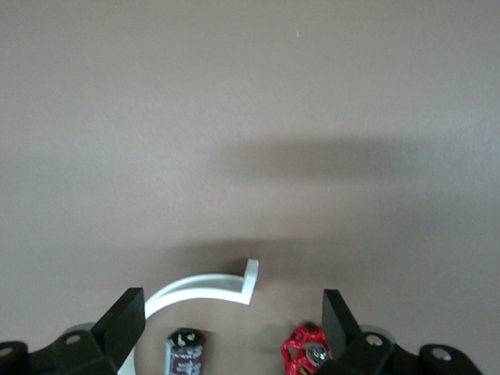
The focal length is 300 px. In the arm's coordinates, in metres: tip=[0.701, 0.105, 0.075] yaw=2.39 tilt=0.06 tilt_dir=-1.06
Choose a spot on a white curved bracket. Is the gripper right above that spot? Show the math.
White curved bracket: at (205, 288)
Going straight down, the gripper lands at: (244, 264)
Offset right in the image ≈ -0.028 m
Offset up in the image ≈ -0.012 m
Image right, in the arm's axes = (cos(yaw), sin(yaw)) = (cos(2.39), sin(2.39)) = (-0.731, 0.683)
Image up, in the arm's axes = (-sin(yaw), cos(yaw)) = (-0.683, -0.731)
Move = offset right · image right + offset up · image up = -0.028 · (-0.731, 0.683) + (-0.012) · (-0.683, -0.731) = (0.029, -0.010) m
Goal = tip + move = (0.701, 0.105) + (0.029, -0.010) = (0.730, 0.095) m
Length of the move = √(0.029² + (-0.010)²) = 0.031 m
Lined up (within 0.02 m)? 0.031 ≥ 0.02, so no
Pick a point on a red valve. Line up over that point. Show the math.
Red valve: at (306, 353)
Going straight down, the gripper lands at: (244, 264)
Offset right in the image ≈ 0.045 m
Offset up in the image ≈ -0.060 m
Image right, in the arm's axes = (cos(yaw), sin(yaw)) = (cos(2.39), sin(2.39)) = (-0.731, 0.683)
Image up, in the arm's axes = (-sin(yaw), cos(yaw)) = (-0.683, -0.731)
Move = offset right · image right + offset up · image up = 0.045 · (-0.731, 0.683) + (-0.060) · (-0.683, -0.731) = (0.008, 0.075) m
Goal = tip + move = (0.701, 0.105) + (0.008, 0.075) = (0.709, 0.180) m
Length of the move = √(0.008² + 0.075²) = 0.075 m
Already lined up (within 0.02 m)? 0.075 ≥ 0.02, so no
